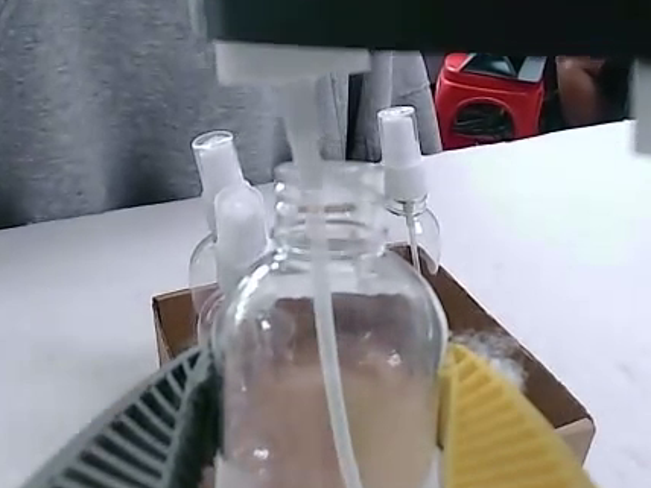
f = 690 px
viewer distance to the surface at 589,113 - 154.4 cm.
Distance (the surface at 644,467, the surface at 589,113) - 134.3 cm.
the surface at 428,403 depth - 11.8 cm.
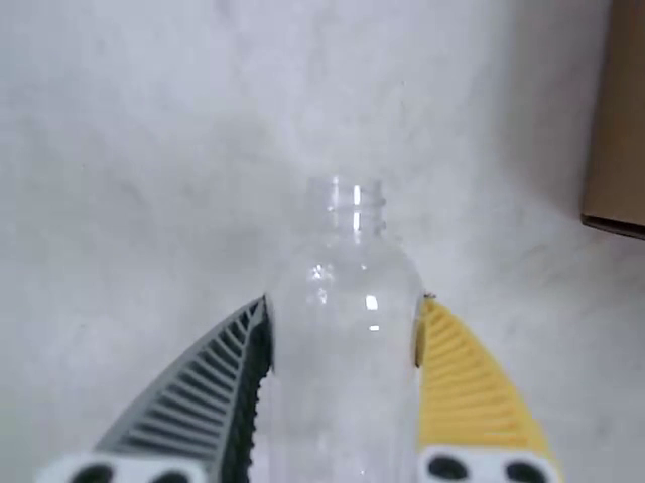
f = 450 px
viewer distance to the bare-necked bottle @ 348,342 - 11.3 cm.
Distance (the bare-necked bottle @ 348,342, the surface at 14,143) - 13.4 cm.
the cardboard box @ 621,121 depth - 14.1 cm.
